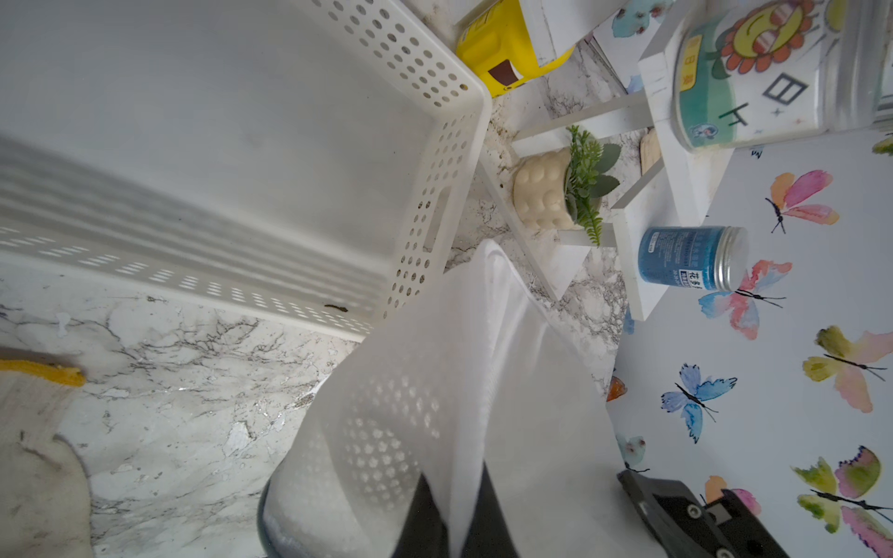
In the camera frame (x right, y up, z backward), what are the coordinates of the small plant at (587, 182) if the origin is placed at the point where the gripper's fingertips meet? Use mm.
(156, 159, -262)

